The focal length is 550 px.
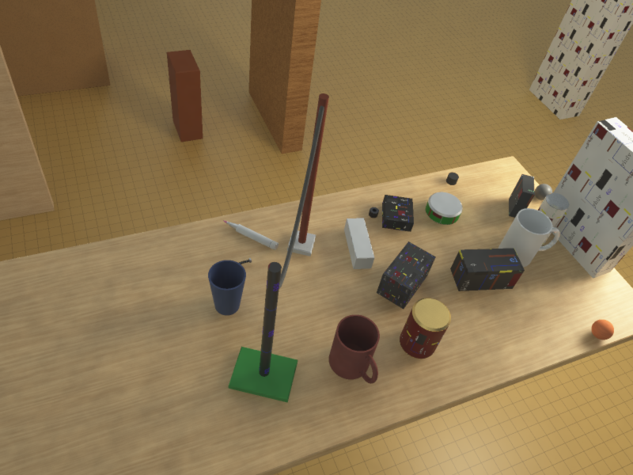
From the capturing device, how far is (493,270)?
3.849 feet

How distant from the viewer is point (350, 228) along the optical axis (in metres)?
1.244

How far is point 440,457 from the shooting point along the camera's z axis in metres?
1.871

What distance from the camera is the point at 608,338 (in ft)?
3.777

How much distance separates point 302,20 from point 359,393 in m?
1.714

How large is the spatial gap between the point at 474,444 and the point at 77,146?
2.171 m

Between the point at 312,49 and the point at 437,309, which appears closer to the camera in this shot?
the point at 437,309

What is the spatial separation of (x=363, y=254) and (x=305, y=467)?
93.7 cm

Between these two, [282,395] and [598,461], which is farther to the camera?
[598,461]

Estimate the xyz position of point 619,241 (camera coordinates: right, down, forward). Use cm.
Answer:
(65.3, 0.8, 119.5)

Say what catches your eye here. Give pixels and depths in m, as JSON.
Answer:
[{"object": "can", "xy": [444, 208], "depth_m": 1.329}, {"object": "block", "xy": [358, 244], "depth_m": 1.216}, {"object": "mug", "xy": [358, 340], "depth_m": 1.073}, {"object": "marker", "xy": [253, 235], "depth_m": 1.227}]

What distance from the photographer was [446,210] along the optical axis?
1.326 m

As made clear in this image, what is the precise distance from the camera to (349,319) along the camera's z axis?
1.021 metres

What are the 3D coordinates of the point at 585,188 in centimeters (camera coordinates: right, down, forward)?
(60.4, -11.1, 124.1)

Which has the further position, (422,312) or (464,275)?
(464,275)

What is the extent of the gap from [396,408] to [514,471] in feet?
3.630

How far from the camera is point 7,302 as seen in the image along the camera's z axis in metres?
1.064

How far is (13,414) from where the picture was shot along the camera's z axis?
92.8cm
